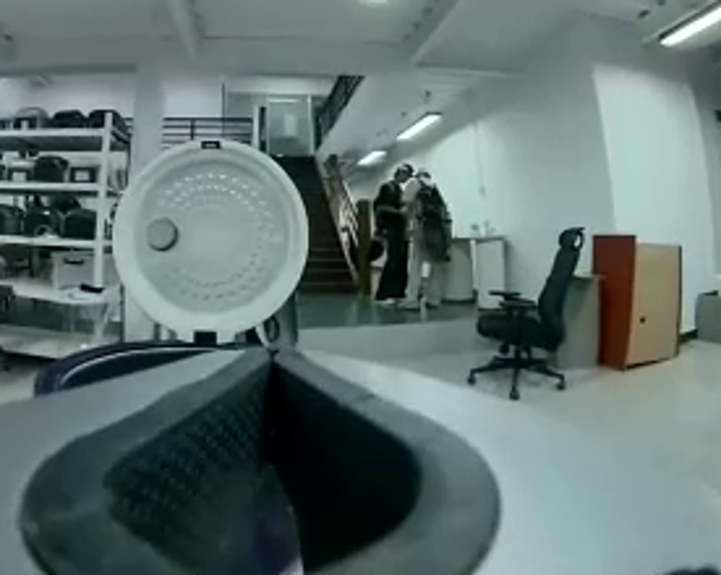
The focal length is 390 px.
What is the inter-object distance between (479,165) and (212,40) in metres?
3.33

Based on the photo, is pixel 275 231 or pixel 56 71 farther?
pixel 56 71

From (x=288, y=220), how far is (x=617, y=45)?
3.87 metres

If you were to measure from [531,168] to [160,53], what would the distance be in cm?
373.2

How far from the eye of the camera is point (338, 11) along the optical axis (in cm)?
259.0

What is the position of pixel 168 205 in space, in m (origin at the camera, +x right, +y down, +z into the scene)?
(-0.261, -0.103, 0.489)

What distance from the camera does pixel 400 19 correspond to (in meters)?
2.79

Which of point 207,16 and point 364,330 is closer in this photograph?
point 207,16

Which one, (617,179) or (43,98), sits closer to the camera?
(617,179)

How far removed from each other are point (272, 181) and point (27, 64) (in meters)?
3.98

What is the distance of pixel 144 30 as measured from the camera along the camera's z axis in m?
2.52

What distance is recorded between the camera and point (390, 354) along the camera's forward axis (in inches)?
143.19

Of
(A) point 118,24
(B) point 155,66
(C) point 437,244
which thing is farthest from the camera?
(C) point 437,244

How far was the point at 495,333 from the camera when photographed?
297.2cm

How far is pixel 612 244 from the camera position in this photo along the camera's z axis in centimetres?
294.0

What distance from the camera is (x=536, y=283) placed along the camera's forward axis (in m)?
3.85

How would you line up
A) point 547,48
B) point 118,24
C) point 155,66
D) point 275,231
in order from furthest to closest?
1. point 547,48
2. point 155,66
3. point 118,24
4. point 275,231

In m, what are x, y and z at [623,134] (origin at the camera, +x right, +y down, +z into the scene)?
(2.226, -1.096, 2.904)

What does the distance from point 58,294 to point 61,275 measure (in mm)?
219

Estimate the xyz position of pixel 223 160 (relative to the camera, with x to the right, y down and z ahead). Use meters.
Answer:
(-0.186, -0.168, 0.494)

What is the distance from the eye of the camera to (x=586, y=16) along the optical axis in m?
2.75

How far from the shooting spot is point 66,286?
246.3 centimetres

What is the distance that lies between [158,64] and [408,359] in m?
3.45
